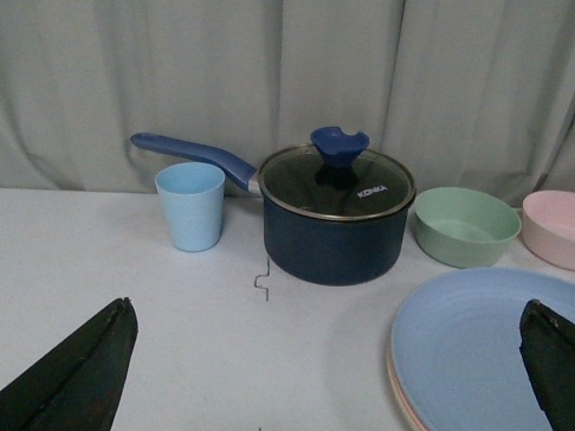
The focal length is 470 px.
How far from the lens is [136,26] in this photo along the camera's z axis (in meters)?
0.51

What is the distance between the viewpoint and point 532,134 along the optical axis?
1.911ft

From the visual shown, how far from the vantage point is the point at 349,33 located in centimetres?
50.4

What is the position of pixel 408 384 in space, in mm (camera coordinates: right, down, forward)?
(95, 132, 376)

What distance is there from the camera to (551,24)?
50.8 cm

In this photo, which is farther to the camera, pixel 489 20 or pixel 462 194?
pixel 462 194

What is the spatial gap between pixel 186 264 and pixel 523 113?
437mm

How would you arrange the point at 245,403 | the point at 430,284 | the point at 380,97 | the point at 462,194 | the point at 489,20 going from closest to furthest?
the point at 245,403, the point at 430,284, the point at 489,20, the point at 380,97, the point at 462,194

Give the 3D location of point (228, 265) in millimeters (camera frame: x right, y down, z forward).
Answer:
(-65, 56, 528)

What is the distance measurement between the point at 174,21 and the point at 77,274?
0.29m

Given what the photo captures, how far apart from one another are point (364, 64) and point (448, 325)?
0.29m

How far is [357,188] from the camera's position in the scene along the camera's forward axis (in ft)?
1.60

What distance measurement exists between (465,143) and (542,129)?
91mm

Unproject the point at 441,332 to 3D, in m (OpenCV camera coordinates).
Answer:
(0.140, 0.106, 0.434)

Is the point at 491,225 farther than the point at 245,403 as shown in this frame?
Yes

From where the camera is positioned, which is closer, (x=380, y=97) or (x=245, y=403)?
(x=245, y=403)

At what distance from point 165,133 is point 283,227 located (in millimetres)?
206

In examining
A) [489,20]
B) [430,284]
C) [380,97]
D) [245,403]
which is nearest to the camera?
[245,403]

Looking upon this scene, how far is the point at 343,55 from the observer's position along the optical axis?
519 millimetres

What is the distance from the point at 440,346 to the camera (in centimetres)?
42.2

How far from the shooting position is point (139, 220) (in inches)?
23.33

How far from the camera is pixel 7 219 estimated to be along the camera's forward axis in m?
0.59

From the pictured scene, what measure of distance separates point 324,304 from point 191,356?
0.14 meters
